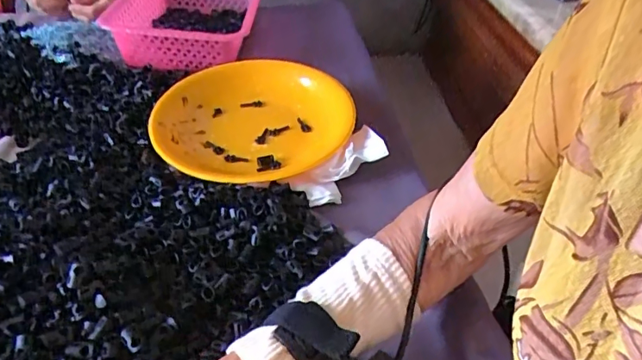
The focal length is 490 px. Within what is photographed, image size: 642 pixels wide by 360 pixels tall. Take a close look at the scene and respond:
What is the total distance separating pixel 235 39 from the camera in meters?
0.72

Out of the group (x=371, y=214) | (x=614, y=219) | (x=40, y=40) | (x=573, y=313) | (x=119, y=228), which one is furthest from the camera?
(x=40, y=40)

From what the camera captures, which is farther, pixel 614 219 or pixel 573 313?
pixel 573 313

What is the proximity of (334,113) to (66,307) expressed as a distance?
0.38 meters

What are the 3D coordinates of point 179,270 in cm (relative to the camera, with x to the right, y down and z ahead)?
(-12.4, 7.9, 42.9)

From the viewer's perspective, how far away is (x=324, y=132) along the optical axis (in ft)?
2.04

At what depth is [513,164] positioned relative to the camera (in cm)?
29.1

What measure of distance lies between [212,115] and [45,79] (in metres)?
0.23

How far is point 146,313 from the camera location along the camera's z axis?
0.39 m

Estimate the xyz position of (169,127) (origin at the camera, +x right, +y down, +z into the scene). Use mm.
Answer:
(-185, -65, 603)

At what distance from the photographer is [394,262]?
35.2cm

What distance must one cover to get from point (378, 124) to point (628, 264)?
1622 millimetres

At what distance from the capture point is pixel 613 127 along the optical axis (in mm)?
235

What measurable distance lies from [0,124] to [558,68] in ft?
2.12

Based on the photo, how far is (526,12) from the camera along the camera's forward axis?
1142mm

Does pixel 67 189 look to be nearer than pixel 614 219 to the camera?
No

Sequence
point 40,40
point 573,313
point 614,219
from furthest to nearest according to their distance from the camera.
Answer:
point 40,40 → point 573,313 → point 614,219

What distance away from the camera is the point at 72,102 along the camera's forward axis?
0.64 m

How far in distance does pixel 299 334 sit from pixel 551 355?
0.479ft

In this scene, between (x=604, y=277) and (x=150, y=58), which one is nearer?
(x=604, y=277)

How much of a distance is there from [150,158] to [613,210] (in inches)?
19.17

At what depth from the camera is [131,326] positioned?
14.77 inches

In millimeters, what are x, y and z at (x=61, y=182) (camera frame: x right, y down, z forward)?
(-263, 2, 498)
